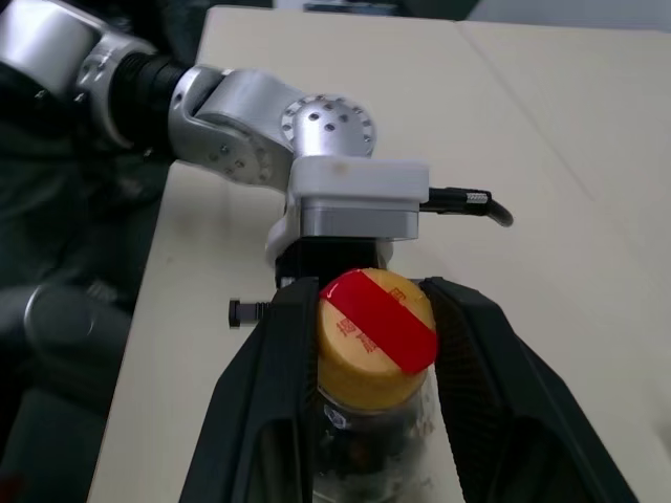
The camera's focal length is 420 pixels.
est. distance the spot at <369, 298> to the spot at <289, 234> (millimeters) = 89
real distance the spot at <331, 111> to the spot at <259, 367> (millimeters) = 187
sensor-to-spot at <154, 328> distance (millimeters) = 263
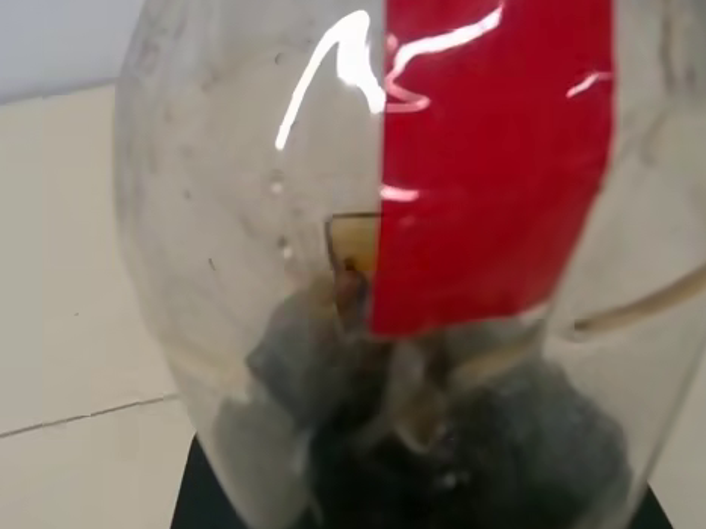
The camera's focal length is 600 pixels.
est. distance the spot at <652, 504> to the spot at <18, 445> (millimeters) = 192
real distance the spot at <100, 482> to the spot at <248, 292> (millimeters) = 73
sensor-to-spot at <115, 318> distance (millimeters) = 237
